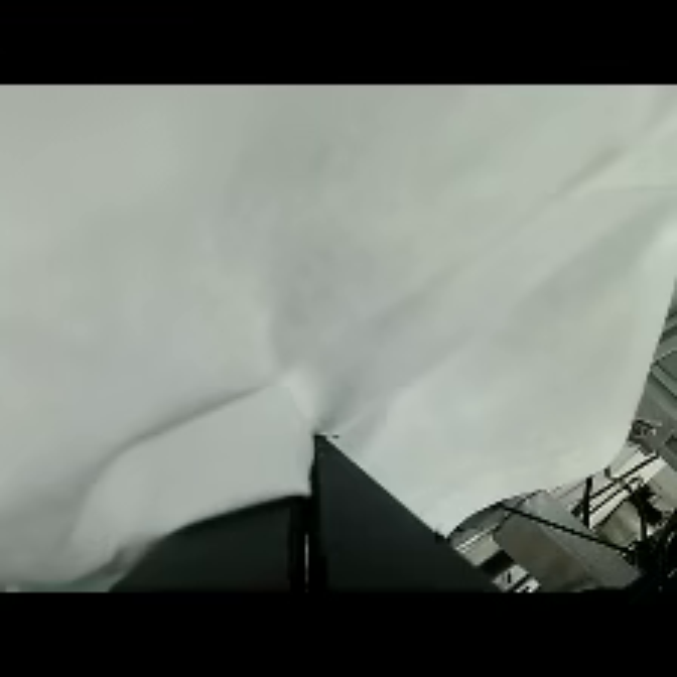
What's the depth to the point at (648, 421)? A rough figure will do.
About 12 inches from the camera.
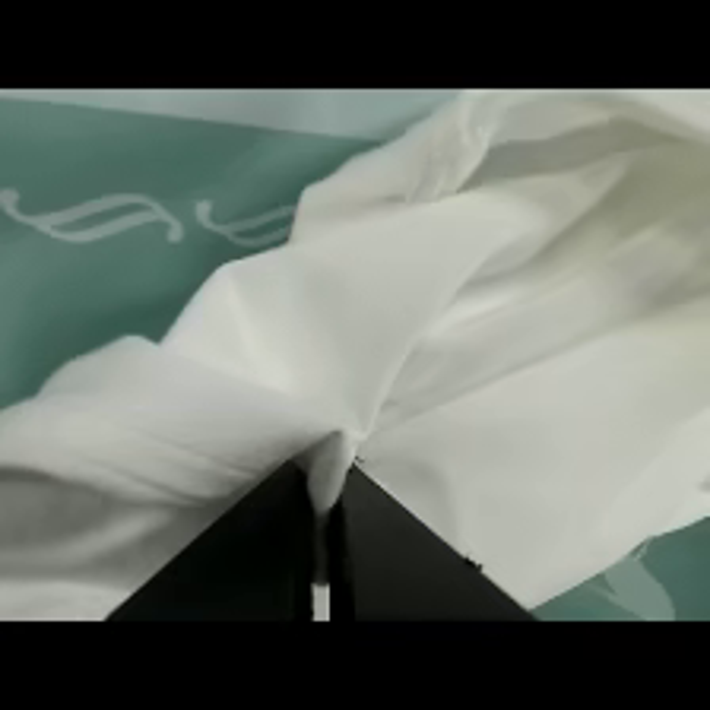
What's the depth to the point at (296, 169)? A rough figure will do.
About 6 inches from the camera.
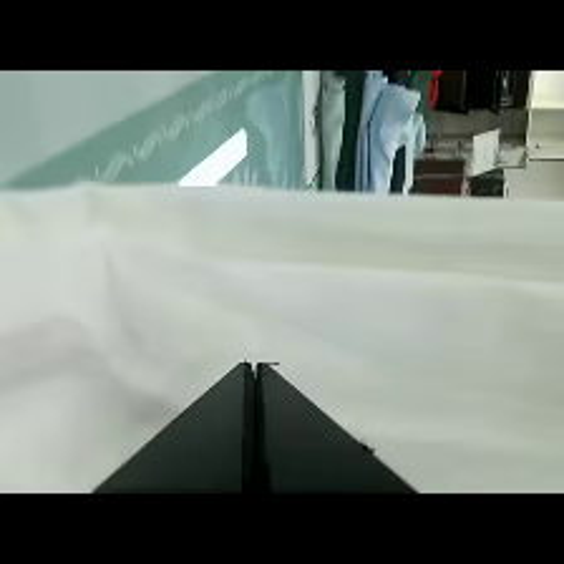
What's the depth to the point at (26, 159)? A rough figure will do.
About 9 inches from the camera.
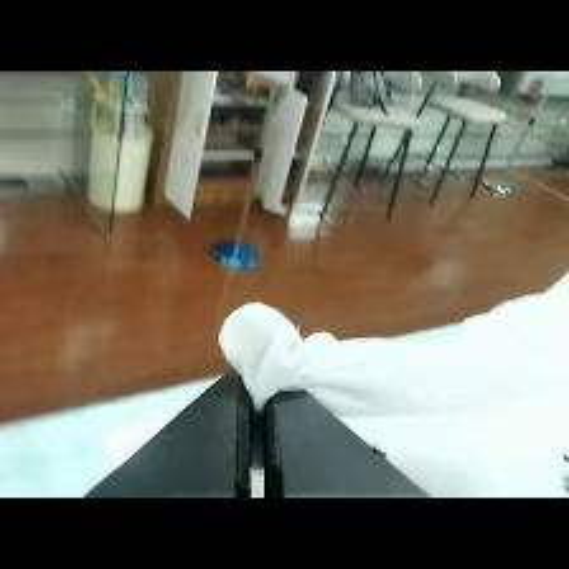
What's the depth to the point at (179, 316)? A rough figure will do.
About 87 inches from the camera.
